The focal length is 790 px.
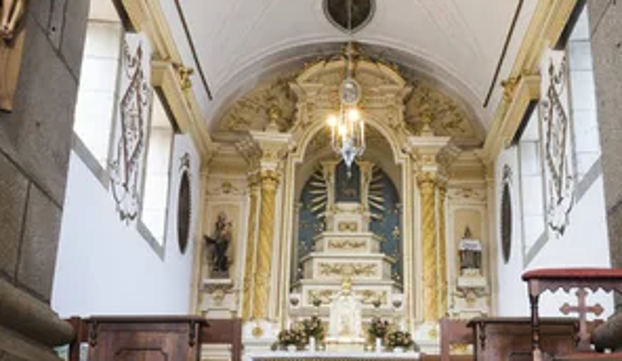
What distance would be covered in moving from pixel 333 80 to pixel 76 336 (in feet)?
26.3

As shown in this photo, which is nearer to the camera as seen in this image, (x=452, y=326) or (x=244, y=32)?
(x=452, y=326)

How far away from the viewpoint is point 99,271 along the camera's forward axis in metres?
7.38

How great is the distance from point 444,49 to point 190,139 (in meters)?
3.84

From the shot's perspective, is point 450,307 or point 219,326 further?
point 450,307

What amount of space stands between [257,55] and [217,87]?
0.76m

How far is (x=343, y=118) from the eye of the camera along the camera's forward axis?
10.4m

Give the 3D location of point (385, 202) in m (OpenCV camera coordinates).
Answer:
(1.16, 0.34, 12.12)

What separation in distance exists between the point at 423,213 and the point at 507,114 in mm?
2068

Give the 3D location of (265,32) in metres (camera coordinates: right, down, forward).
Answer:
(-0.62, -2.09, 11.50)

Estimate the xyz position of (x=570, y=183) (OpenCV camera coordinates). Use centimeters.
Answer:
(269, 3, 798)

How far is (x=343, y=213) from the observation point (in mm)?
11661

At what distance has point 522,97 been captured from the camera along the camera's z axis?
9560 mm

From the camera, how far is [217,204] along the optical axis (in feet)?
39.1

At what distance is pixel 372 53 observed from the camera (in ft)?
40.1

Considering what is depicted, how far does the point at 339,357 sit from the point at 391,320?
5.66 ft

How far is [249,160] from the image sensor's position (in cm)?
1200

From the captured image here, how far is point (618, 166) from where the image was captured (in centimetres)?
425

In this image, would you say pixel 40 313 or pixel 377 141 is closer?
pixel 40 313

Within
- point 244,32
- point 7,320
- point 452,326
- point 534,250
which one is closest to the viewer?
point 7,320

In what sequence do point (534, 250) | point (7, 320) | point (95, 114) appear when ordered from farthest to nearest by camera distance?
1. point (534, 250)
2. point (95, 114)
3. point (7, 320)

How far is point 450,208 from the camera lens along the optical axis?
11.9 metres

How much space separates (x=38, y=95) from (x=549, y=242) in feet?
20.2
